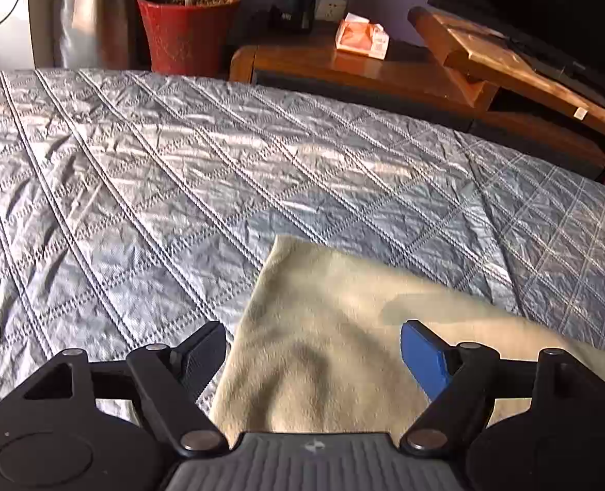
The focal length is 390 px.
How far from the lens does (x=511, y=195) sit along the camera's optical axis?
0.41 m

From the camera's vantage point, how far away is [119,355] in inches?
8.26

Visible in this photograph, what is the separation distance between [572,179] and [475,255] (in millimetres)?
328

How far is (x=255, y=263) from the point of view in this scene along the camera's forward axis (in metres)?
0.28

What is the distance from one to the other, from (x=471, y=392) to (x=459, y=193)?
348mm

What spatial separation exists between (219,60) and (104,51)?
0.30 metres

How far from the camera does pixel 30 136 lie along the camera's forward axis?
0.32 metres

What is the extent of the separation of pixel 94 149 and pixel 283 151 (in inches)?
7.27

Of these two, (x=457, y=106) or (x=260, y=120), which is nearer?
(x=260, y=120)

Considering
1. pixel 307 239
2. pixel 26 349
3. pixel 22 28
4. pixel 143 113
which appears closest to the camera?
pixel 26 349

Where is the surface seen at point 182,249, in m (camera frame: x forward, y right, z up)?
(0.269, -0.086, -0.003)

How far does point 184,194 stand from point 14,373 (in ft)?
0.63

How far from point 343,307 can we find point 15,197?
0.944 feet

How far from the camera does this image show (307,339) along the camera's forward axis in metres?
0.23

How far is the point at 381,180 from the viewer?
0.37 meters

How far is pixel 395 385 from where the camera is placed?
0.22 meters

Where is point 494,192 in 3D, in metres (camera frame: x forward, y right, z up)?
(0.405, 0.221, 0.061)

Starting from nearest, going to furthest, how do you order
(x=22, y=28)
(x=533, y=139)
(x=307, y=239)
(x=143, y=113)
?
1. (x=307, y=239)
2. (x=143, y=113)
3. (x=22, y=28)
4. (x=533, y=139)

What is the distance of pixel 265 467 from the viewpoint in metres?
0.06

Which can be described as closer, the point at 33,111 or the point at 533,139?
the point at 33,111

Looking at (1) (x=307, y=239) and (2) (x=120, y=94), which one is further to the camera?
(2) (x=120, y=94)

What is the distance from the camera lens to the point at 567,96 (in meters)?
0.77

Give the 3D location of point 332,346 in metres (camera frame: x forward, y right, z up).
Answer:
(0.234, 0.018, -0.063)
